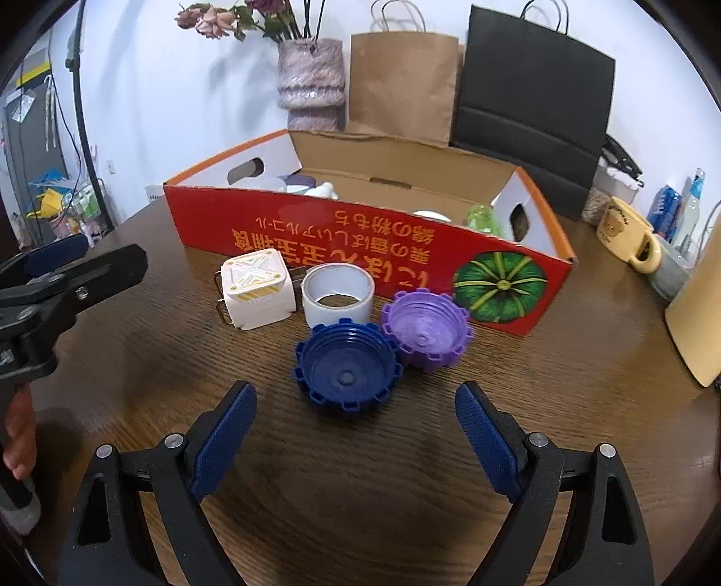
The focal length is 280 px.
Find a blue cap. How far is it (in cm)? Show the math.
Position in the image: (349, 369)
Endpoints: (296, 379), (396, 353)
Size in pixels = sqrt((396 - 296)^2 + (379 - 353)^2) = 103 px
Actual size ≈ 5.1 cm
Depth = focal length * actual size / size in pixels = 280 * 5.1 / 103 = 13.9 cm
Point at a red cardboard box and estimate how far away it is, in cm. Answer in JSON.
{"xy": [384, 180], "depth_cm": 35.0}
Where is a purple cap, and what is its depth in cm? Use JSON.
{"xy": [431, 332], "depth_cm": 15.4}
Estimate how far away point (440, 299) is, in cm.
16.7
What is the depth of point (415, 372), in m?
0.154
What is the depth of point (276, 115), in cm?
53.3
